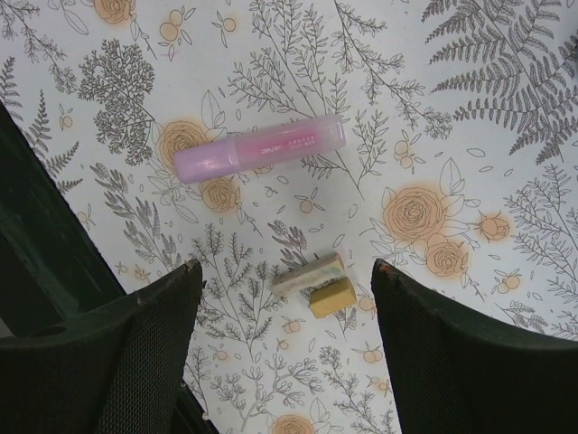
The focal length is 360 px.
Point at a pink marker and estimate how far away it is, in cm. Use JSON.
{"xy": [295, 140], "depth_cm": 23.2}
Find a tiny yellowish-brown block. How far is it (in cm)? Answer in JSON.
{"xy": [334, 297], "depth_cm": 25.2}
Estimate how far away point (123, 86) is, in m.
0.250
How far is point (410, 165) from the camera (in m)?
0.244
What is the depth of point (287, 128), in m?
0.235
